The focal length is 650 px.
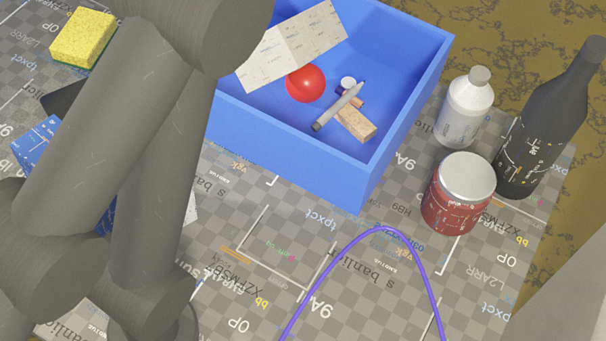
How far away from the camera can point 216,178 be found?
0.974m

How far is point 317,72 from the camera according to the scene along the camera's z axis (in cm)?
101.8

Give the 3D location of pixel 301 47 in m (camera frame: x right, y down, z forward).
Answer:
(-0.002, -0.172, 0.903)

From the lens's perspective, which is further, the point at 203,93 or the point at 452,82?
the point at 452,82

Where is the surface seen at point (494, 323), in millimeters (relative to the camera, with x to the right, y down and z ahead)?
(261, 208, 884)

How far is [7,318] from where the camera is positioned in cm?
51.4

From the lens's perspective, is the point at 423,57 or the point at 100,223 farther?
the point at 423,57

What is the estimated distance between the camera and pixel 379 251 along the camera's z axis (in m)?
0.929

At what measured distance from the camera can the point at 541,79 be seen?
205.8 centimetres

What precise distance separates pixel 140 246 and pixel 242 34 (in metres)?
0.241

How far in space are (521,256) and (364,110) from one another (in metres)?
0.334

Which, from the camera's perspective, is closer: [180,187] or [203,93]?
[203,93]

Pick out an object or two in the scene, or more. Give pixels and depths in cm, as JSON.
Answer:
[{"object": "bottle", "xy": [546, 124], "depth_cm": 84.2}, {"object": "marker", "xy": [336, 107], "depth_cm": 102.0}, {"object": "box", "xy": [292, 45], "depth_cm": 88.7}]

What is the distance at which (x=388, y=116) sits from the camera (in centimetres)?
105.9

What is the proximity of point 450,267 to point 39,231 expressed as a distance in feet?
1.959

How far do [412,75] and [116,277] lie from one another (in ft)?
2.127

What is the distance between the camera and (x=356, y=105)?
1.034 meters

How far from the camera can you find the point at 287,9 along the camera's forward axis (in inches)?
44.95
